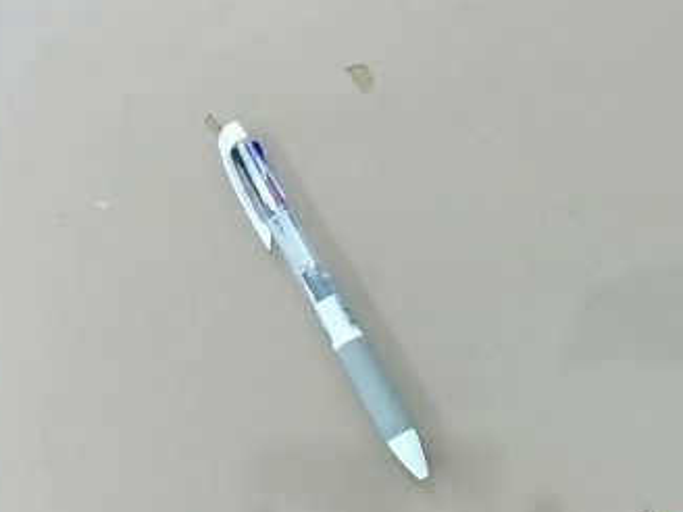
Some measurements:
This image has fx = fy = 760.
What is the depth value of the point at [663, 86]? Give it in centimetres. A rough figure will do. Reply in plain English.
From where the picture was taken, the point at [663, 86] is about 25 centimetres away.
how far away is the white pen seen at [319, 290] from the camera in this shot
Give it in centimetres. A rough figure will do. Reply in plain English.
The white pen seen at [319, 290] lies at roughly 25 centimetres from the camera.
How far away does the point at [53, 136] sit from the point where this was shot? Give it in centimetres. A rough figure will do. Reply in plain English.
The distance between the camera and the point at [53, 136] comes out to 30 centimetres.
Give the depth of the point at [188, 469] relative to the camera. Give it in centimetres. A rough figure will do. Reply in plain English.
The camera sees the point at [188, 469] at a depth of 26 centimetres.
